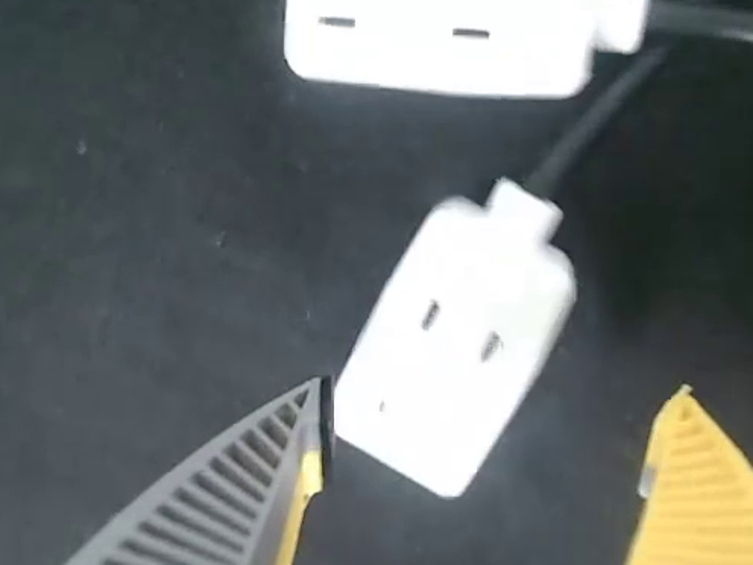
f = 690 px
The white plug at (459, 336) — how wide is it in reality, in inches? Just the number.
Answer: 1.3
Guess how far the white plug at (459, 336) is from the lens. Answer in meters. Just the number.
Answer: 0.127
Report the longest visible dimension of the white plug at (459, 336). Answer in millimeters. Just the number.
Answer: 58
